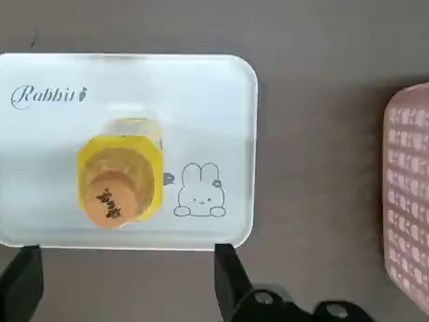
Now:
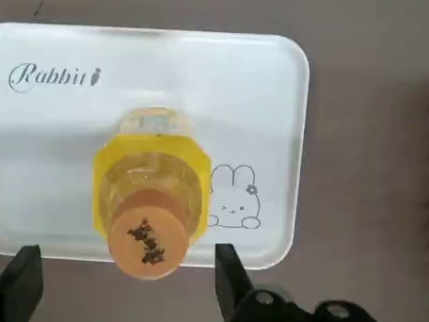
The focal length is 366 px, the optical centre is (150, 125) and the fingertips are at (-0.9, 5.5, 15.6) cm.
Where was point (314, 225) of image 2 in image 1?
[270, 212]
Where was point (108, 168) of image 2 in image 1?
[85, 161]
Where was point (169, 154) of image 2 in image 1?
[130, 150]
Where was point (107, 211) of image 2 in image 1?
[86, 191]
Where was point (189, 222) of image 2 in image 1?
[142, 195]
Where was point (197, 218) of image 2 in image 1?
[150, 195]
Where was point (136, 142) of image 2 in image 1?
[106, 141]
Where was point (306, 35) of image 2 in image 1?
[256, 53]
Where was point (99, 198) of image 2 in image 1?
[80, 184]
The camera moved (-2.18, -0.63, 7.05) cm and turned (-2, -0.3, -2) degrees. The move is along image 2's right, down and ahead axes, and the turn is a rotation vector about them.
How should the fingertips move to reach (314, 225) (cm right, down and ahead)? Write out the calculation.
Match in image 1: (270, 212)
Lens distortion: small
Without the rotation = (270, 212) rotated by (2, 0.3, 2) degrees = (268, 203)
Shift in x = 268 − 314 = -46 px
Pixels from centre = 268 − 150 = 118 px
Depth = (focal length × move right − pixels from centre × move ahead) ÷ shift = (366 × (-2.18) − 118 × 7.05) ÷ (-46) = (-797.88 − 831.9) ÷ (-46) = -1629.78 ÷ (-46) = 35.4 cm
Right of the camera ≈ 16.0 cm
Down from the camera ≈ 9.8 cm
Offset = (right, down, depth) − fingertips = (16.0, 9.8, 35.4) − (-0.9, 5.5, 15.6) = (16.9, 4.3, 19.8) cm
Between the fingers? no
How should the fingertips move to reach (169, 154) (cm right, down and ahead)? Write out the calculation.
Match in image 1: (130, 150)
Lens distortion: small
Without the rotation = (130, 150) rotated by (2, 0.3, 2) degrees = (131, 137)
Shift in x = 131 − 169 = -38 px
Pixels from centre = 131 − 150 = -19 px
Depth = (focal length × move right − pixels from centre × move ahead) ÷ shift = (366 × (-2.18) − (-19) × 7.05) ÷ (-38) = (-797.88 − (-133.95)) ÷ (-38) = -663.93 ÷ (-38) = 17.5 cm
Right of the camera = (x − centre x) × depth ÷ focal length = (169 − 150) × 17.5 ÷ 366 = 0.9 cm
Down from the camera = (y − centre y) × depth ÷ focal length = (154 − 125) × 17.5 ÷ 366 = 1.4 cm
Offset = (right, down, depth) − fingertips = (0.9, 1.4, 17.5) − (-0.9, 5.5, 15.6) = (1.8, -4.1, 1.9) cm
Between the fingers? no
